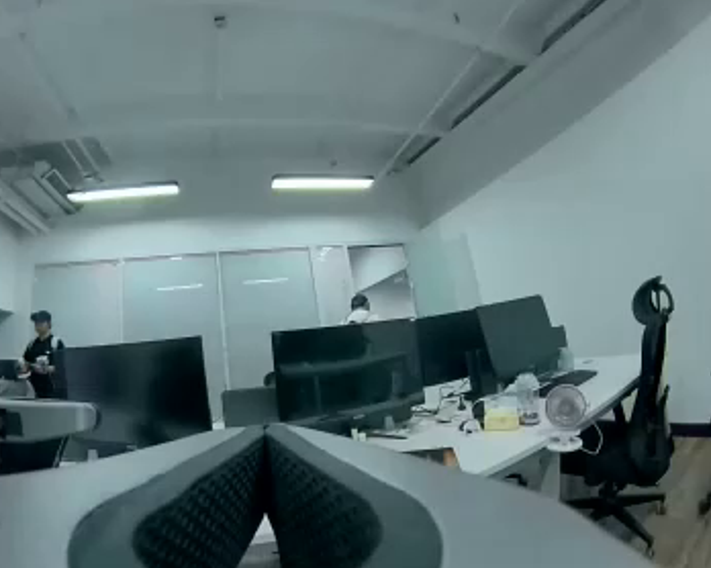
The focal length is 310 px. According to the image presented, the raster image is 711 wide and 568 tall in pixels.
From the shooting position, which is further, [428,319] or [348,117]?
[348,117]

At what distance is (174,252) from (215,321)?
39.46 inches

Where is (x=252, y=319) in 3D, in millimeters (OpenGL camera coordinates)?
(-1207, -437, -3492)

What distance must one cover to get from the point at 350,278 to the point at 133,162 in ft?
10.76

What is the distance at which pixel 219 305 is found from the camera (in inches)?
132.37

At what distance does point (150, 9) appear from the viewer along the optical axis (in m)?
1.44

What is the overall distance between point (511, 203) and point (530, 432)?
2.73m

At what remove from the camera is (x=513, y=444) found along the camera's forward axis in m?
0.93

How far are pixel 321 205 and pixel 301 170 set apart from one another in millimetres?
587

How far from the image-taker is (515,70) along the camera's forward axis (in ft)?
9.47

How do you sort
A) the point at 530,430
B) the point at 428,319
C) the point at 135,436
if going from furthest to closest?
1. the point at 428,319
2. the point at 530,430
3. the point at 135,436

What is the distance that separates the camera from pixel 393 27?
2.29 meters

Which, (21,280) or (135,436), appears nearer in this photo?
(135,436)

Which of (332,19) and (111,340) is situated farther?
(111,340)

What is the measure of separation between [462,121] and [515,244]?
1.71 meters

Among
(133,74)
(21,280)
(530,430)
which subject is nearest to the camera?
(530,430)

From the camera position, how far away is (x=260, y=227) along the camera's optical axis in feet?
12.28

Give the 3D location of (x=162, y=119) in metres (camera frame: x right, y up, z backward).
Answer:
(-1.862, 1.701, -2.443)

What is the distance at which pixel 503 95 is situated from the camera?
119.72 inches

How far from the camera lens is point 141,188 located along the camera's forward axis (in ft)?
8.08

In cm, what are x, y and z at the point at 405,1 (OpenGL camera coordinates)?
(54.8, 223.5, -200.4)

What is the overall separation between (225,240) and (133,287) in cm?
127.7

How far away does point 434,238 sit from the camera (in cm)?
420.4
